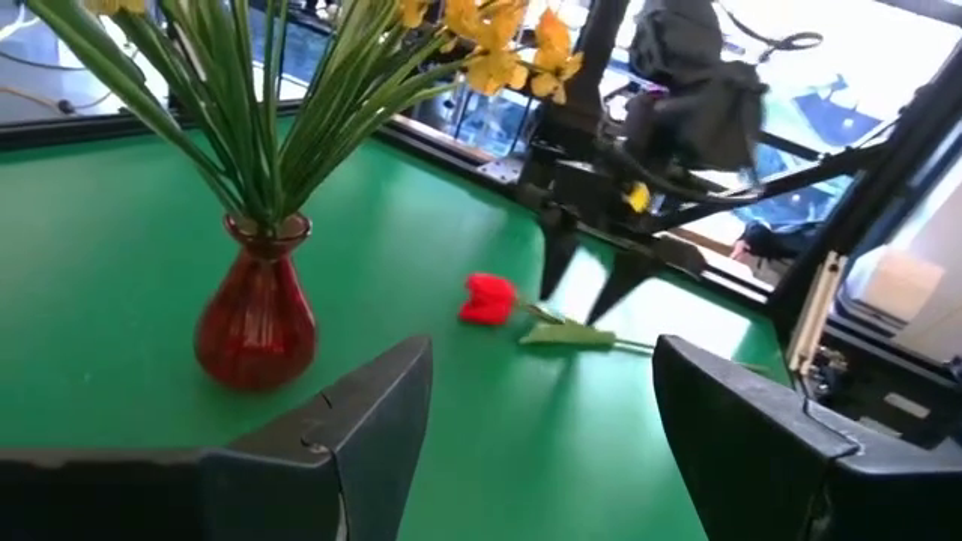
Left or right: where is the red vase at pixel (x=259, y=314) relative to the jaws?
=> left
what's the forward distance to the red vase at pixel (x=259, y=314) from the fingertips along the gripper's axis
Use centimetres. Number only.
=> 15.0
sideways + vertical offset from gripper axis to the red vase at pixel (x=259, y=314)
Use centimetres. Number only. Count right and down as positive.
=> [-13.7, 5.8]
